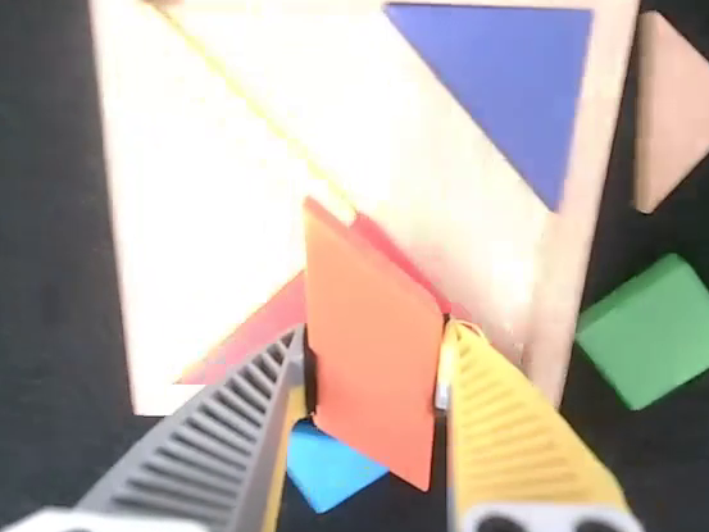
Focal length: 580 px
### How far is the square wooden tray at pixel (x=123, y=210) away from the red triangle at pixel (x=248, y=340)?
~1.9 in

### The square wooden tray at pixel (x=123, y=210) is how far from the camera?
~5.9 in

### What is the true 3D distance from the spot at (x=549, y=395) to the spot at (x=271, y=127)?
~4.3 in

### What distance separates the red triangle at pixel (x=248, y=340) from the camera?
~6.5 in

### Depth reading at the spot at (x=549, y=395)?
~6.8 in

